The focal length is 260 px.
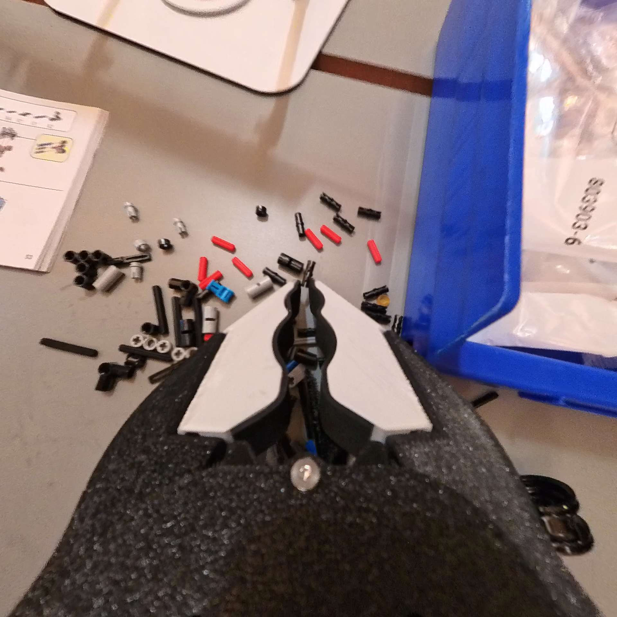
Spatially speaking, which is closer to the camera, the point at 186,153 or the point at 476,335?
the point at 476,335

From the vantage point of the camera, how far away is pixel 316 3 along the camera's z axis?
0.712 ft

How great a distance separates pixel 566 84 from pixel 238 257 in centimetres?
18.4

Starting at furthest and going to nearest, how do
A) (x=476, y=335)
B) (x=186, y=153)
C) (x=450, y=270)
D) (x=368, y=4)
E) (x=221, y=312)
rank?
(x=368, y=4)
(x=186, y=153)
(x=221, y=312)
(x=476, y=335)
(x=450, y=270)

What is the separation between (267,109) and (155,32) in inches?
4.36

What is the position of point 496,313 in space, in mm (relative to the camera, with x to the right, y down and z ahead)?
(49, 1, 68)

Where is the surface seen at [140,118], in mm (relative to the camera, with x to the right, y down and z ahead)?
(-123, -140, 190)

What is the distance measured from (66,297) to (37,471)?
9.7 cm

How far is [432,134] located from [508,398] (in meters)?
0.18

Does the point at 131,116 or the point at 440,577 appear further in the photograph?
the point at 131,116

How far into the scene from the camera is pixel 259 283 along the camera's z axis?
0.16m

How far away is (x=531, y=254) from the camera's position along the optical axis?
12.8 centimetres

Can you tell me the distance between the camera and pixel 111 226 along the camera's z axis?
0.562 ft

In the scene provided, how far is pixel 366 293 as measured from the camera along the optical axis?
165mm

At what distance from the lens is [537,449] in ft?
0.50

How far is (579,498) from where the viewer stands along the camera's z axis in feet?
0.48

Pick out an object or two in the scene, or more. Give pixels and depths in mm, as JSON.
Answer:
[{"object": "small black pin", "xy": [309, 268], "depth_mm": 167}, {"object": "blue bin", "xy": [467, 200], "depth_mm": 100}]

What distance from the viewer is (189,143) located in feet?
0.62
